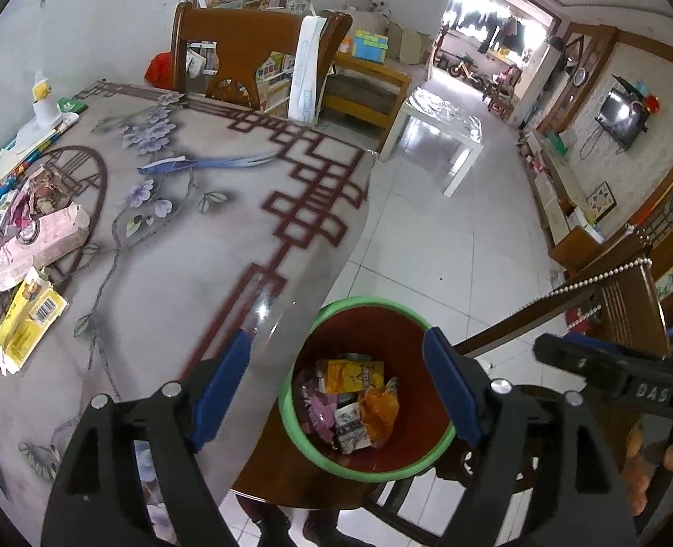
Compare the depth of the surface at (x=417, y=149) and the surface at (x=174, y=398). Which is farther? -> The surface at (x=417, y=149).
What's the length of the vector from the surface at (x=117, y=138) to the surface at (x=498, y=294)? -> 1676 mm.
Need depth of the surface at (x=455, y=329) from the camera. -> 1172 mm.
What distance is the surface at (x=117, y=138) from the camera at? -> 334 mm.
